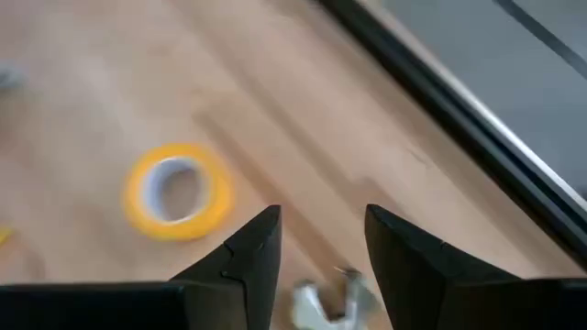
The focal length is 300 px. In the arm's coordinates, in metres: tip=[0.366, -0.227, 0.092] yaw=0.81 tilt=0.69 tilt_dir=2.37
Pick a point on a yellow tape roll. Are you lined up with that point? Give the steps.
Yellow tape roll: at (171, 159)
Where the gripper would land if it went straight down: (312, 240)
Offset right in the image ~ -0.092 m
Offset up in the image ~ 0.048 m
Image right, in the arm's axes = (cos(yaw), sin(yaw)) = (cos(0.81), sin(0.81)) = (0.689, 0.724)
Image up, in the arm's axes = (-sin(yaw), cos(yaw)) = (-0.724, 0.689)
Move = offset right * image right + offset up * image up = -0.092 * (0.689, 0.724) + 0.048 * (-0.724, 0.689) = (-0.098, -0.034) m
Target = tip + move = (0.366, -0.227) + (-0.098, -0.034) = (0.268, -0.261) m
Length of the move = sqrt((-0.098)**2 + (-0.034)**2) = 0.104 m
Lined up (within 0.02 m)? 0.104 >= 0.02, so no
